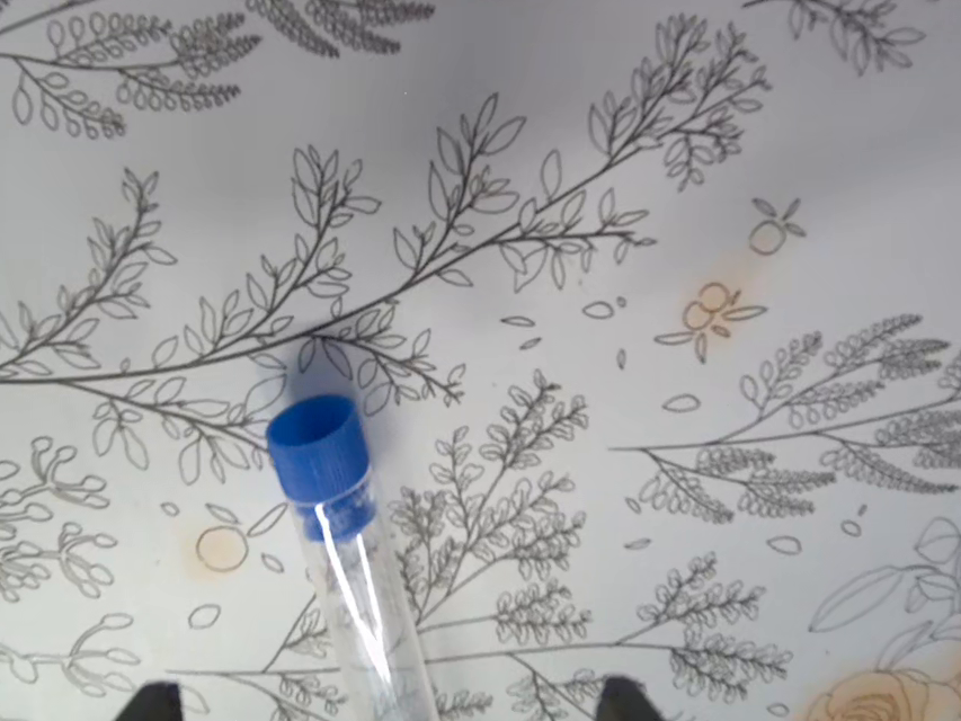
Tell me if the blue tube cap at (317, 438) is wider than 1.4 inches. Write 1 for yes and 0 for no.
0
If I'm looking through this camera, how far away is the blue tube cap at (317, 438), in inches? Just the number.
4.8
